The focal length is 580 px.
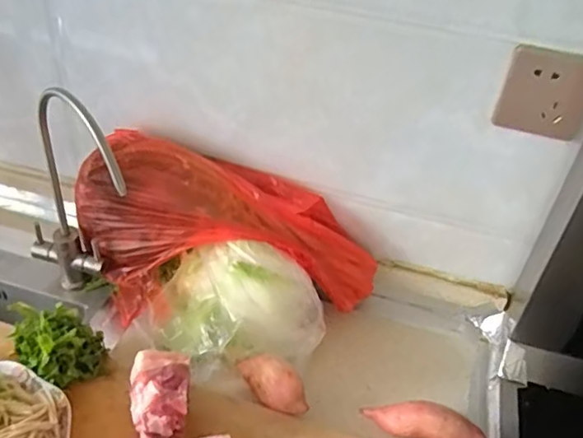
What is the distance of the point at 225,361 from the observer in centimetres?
68.7

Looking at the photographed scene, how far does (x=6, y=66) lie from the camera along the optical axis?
0.832 metres

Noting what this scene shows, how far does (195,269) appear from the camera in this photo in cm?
71.7

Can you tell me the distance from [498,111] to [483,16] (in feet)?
0.334

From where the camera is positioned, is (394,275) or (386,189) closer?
(386,189)

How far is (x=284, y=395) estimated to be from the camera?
63.5 cm

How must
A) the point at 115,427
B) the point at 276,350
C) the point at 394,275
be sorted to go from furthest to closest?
the point at 394,275 → the point at 276,350 → the point at 115,427

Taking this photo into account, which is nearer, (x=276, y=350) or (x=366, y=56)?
(x=366, y=56)

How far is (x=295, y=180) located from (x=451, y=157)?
0.646 feet

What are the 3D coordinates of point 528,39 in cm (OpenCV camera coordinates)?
(23.7, -17.9, 57.8)

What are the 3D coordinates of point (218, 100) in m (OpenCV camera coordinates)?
(-0.089, -0.145, 0.703)

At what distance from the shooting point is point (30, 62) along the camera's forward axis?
0.806 meters

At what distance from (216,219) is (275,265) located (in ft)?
0.323

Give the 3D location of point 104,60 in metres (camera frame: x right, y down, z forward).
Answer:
(-0.237, -0.202, 0.734)

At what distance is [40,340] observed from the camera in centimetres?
60.9

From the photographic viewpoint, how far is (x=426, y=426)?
62.5 centimetres

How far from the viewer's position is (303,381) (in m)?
0.684

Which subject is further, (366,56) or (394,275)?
(394,275)

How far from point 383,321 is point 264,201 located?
23.6 centimetres

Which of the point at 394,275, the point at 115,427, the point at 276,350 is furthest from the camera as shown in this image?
the point at 394,275

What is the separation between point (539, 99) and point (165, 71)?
427mm

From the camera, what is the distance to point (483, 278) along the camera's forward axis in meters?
0.761

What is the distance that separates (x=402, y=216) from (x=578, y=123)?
22.7 cm
